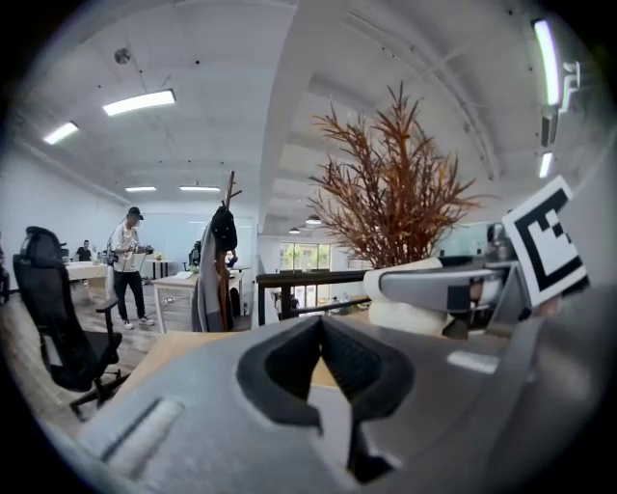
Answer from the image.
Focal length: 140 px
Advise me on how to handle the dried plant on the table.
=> Lift it by its pot and avoid squeezing the thin, brittle-looking branches.
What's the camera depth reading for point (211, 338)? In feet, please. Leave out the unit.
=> 1.7
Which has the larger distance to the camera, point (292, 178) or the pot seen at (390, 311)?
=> point (292, 178)
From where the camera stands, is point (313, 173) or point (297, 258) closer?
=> point (313, 173)
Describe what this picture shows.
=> A fisheye view from above a gripper shows a bright office with a reddish-brown plant in a white pot, a black office chair, a coat rack and a person in a cap standing in the background.
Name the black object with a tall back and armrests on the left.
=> An office chair
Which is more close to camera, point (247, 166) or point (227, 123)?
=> point (227, 123)
